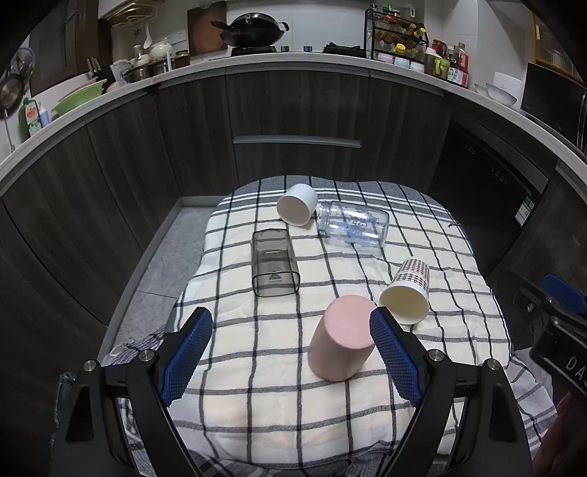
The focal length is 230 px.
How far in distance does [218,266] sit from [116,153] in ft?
2.444

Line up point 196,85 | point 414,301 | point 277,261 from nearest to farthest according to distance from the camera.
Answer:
point 414,301 < point 277,261 < point 196,85

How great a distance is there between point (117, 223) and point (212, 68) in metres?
0.756

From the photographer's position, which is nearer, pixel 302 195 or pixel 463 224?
pixel 302 195

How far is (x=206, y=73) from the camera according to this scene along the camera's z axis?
0.698 metres

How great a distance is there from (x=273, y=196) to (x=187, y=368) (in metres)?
0.469

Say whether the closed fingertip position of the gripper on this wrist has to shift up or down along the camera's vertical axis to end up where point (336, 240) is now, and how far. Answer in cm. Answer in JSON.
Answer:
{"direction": "up", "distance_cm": 5.2}

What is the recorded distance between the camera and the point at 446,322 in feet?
0.946

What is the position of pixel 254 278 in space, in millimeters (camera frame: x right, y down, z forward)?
(-56, 46, 347)

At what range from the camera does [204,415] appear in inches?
8.05

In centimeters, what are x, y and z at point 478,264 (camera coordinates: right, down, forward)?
(68.2, 5.5, 60.6)

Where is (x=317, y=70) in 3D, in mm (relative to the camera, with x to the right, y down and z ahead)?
(106, -716, 687)

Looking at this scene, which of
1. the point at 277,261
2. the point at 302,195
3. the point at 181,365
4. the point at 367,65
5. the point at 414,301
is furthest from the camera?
the point at 367,65

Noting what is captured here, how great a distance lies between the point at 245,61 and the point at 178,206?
35.12 inches

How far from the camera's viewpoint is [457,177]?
0.729m

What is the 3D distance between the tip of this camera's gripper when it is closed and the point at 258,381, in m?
0.177

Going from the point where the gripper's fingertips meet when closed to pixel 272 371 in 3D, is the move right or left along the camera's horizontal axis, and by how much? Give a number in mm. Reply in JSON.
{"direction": "left", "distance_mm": 23}

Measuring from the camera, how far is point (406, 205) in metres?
0.496

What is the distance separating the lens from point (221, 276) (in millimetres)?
356

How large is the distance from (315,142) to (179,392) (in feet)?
3.391

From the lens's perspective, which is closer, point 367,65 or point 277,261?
point 277,261

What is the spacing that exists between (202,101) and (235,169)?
393mm

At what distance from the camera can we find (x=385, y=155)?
0.940 metres

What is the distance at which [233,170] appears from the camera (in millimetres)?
1073

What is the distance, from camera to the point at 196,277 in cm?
35.4

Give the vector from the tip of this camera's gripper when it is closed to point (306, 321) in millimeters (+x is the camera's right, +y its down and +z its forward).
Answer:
(23, 67, 175)

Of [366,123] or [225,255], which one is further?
[366,123]
